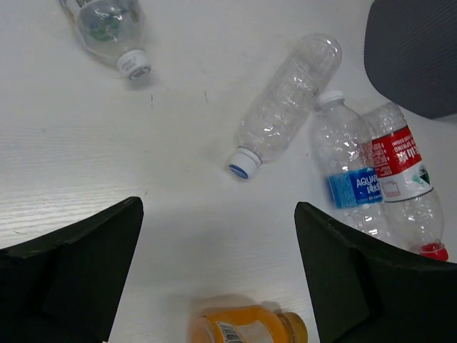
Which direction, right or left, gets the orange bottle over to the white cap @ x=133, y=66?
left
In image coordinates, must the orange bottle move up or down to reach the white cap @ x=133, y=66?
up
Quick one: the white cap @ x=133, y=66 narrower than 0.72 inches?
Nope
